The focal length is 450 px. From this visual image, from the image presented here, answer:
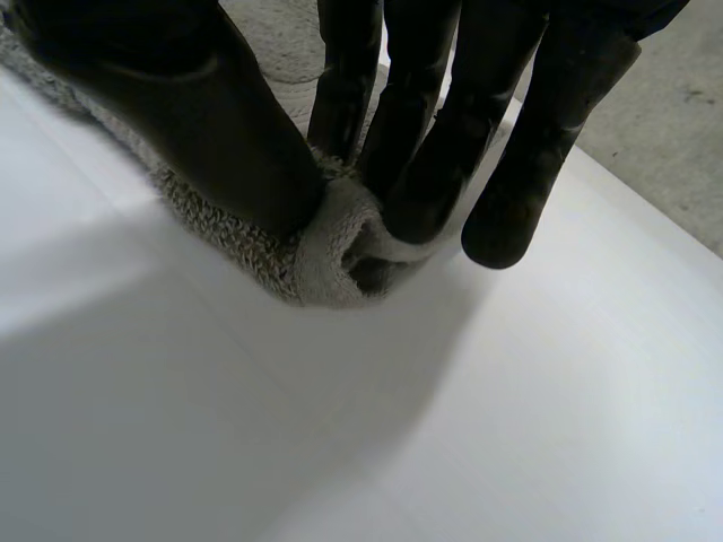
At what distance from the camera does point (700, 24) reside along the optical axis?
17.51 inches

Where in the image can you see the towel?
(329, 242)

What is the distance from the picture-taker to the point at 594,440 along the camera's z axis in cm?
28.8

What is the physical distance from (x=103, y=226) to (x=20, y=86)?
10.5cm

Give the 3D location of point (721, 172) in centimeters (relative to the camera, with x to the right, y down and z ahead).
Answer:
(39.4, -10.3, 47.7)

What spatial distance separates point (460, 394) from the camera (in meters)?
0.267

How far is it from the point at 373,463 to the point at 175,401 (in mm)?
101

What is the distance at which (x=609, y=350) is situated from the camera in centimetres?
34.4

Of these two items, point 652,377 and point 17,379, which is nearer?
point 17,379

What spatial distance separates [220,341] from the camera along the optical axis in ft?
0.738

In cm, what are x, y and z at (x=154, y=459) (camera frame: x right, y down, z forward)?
(-8.6, 8.1, 18.6)

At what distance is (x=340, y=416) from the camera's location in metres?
0.229

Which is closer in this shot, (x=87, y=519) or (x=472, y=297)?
(x=87, y=519)

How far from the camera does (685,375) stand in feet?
1.194

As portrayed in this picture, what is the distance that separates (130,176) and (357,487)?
0.208m

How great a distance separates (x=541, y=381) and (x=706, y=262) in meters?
0.336

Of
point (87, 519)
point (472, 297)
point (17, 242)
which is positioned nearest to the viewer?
point (87, 519)

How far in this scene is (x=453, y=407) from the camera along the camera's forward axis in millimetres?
260
